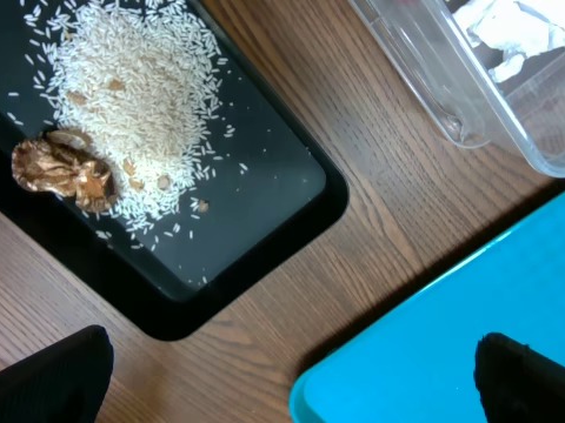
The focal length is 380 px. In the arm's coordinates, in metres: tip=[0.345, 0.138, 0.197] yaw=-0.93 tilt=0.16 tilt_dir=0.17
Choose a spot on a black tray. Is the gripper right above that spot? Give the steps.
Black tray: pixel (277, 205)
Spot straight below the gripper: (276, 174)
Error right in the image ≈ 0.001 m
Error up in the image ≈ -0.024 m
Image right, in the arm's axes = (cos(yaw), sin(yaw)) = (cos(-0.93), sin(-0.93)) = (0.598, -0.802)
Image up, in the arm's axes = (-sin(yaw), cos(yaw)) = (0.802, 0.598)
Move = error right · image right + error up · image up = 0.001 · (0.598, -0.802) + (-0.024) · (0.802, 0.598) = (-0.019, -0.015) m
Target = tip + move = (0.345, 0.138) + (-0.019, -0.015) = (0.326, 0.123) m
Length of the move = √((-0.019)² + (-0.015)²) = 0.024 m
Lined up (within 0.02 m)? 0.024 ≥ 0.02, so no
